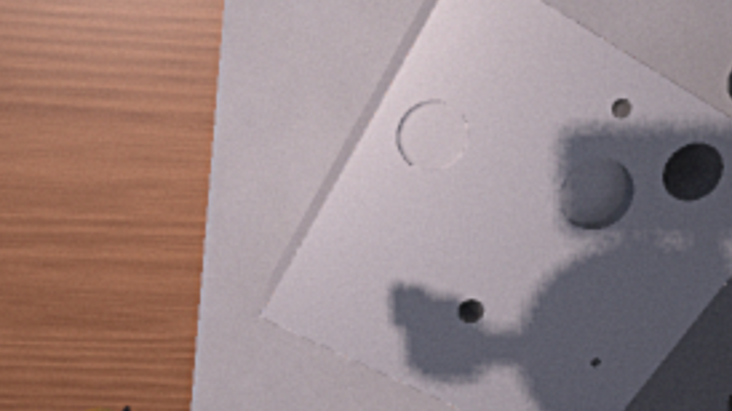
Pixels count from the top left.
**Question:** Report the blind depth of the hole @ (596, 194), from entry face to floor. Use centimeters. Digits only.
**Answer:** 0.8

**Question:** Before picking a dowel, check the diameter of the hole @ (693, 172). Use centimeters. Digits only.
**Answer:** 2.5

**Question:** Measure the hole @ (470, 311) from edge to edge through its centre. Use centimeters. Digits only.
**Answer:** 1.2

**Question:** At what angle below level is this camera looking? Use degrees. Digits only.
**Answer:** 71

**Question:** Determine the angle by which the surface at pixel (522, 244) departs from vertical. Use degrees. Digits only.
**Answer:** 90

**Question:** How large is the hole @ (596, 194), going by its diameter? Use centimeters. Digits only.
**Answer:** 3.1

